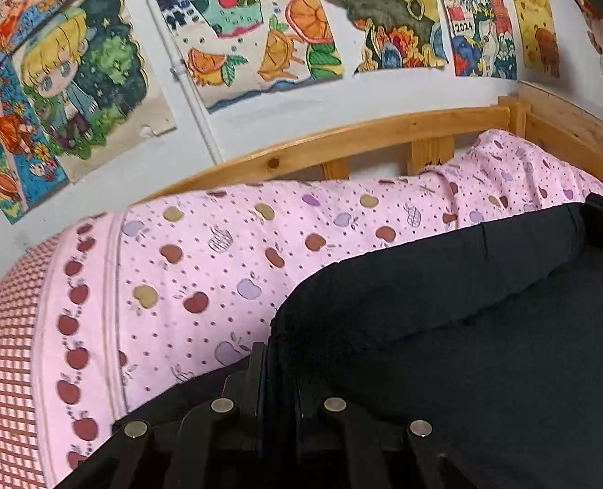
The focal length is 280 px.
Pixel (223, 46) appears at a camera distance of 37.6 cm.
Measured from the camera, pixel (299, 88) is 45.3 cm away.
The straight-line distance between pixel (413, 144) and pixel (379, 188) is 27.1 cm.
The distance between the lens and pixel (409, 119) is 46.5 cm.
Relative to the camera, pixel (379, 188) sits at a depth of 30.2 cm.
The picture puts pixel (413, 144) at a depth of 49.6 cm.
Pixel (303, 164) appears at a camera distance of 47.6 cm.
From where the picture was taken, pixel (164, 124) is about 42.8 cm away.
